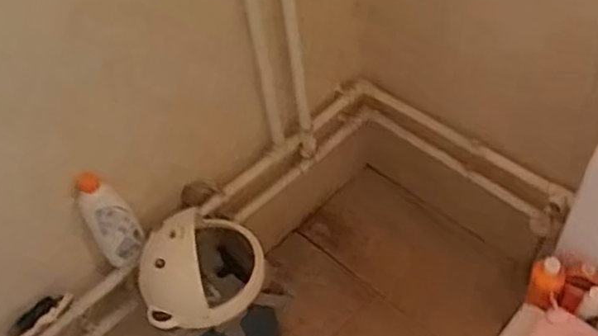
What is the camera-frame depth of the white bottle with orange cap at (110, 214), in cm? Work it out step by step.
Opposite edges: (85, 172), (132, 261)
Actual size across the line of sight: about 18.5 cm
Size in the image = sqrt((132 - 85)^2 + (261 - 172)^2) = 101 px
Focal length: about 640 px
Distance = focal length * actual size / size in the image = 640 * 18.5 / 101 = 117.2 cm
